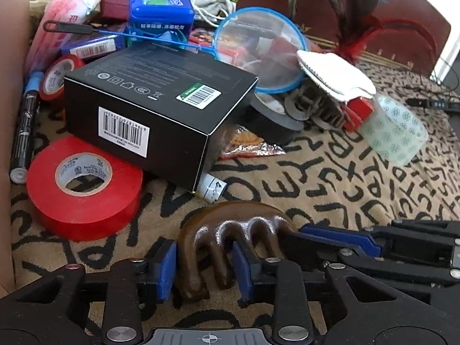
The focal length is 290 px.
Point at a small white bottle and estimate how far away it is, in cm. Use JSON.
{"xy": [210, 188], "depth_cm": 18.2}
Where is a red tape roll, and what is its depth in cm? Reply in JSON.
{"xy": [84, 193], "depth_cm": 15.4}
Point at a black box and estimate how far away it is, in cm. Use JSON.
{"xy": [156, 106], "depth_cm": 14.7}
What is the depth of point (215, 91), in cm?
17.4
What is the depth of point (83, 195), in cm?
15.4
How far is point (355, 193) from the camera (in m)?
0.241
